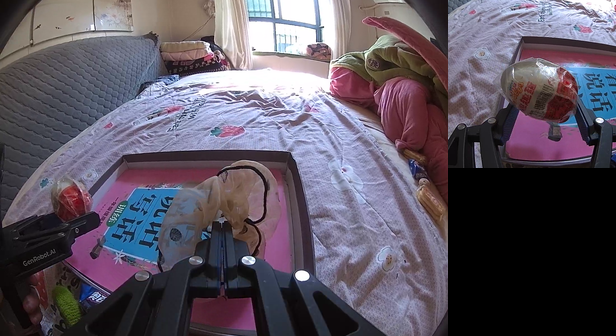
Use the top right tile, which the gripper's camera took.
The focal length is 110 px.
| the plastic-wrapped egg at (539, 90) grasp width | 6.6 centimetres |
| depth reading for the plastic-wrapped egg at (539, 90) | 7.8 centimetres |
